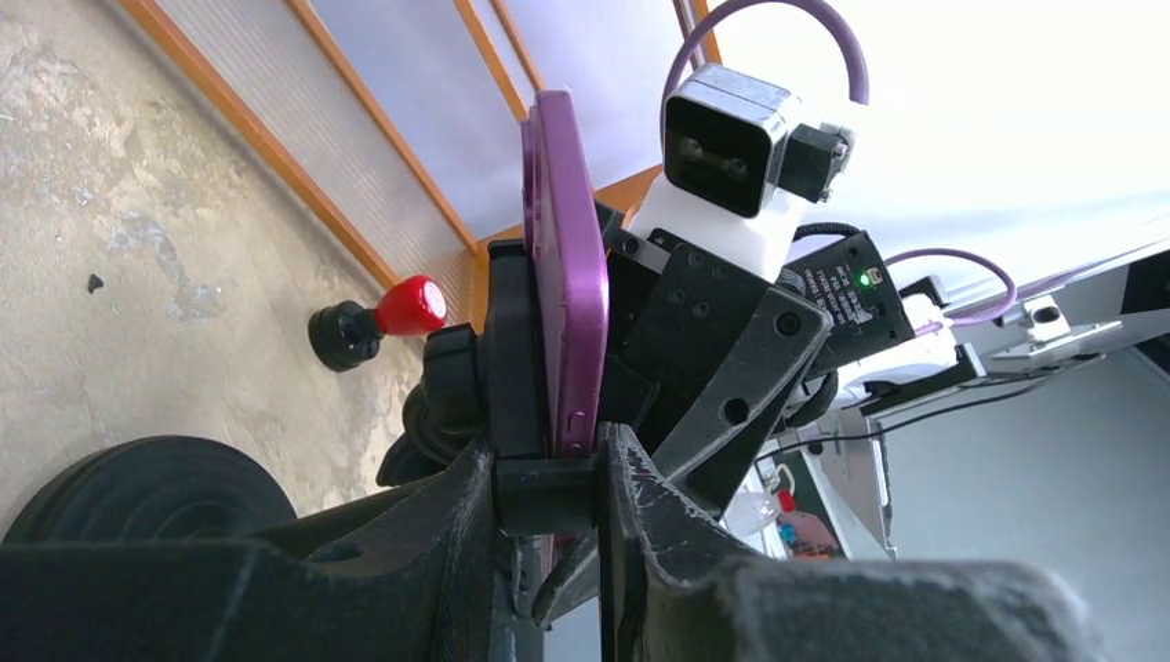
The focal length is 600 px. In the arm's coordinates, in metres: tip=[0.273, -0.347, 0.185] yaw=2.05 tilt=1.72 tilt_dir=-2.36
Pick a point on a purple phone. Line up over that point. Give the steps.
Purple phone: at (562, 235)
Spot straight below the gripper: (58, 640)
Error right in the image ≈ -0.053 m (measured in the arm's xy plane; from this camera angle, the point appears right of the landing spot)
Error up in the image ≈ -0.023 m (measured in the arm's xy plane; from this camera angle, the point appears above the landing spot)
Image right, in the arm's axes = (cos(yaw), sin(yaw)) = (cos(2.05), sin(2.05)) = (-0.461, 0.887)
Image up, in the arm's axes = (-sin(yaw), cos(yaw)) = (-0.887, -0.461)
Move = error right · image right + error up · image up = -0.053 · (-0.461, 0.887) + (-0.023) · (-0.887, -0.461) = (0.045, -0.036) m
Target = tip + move = (0.273, -0.347) + (0.045, -0.036) = (0.318, -0.383) m
Length of the move = √(0.045² + (-0.036)²) = 0.058 m
Already lined up (within 0.02 m)? 0.058 ≥ 0.02, so no
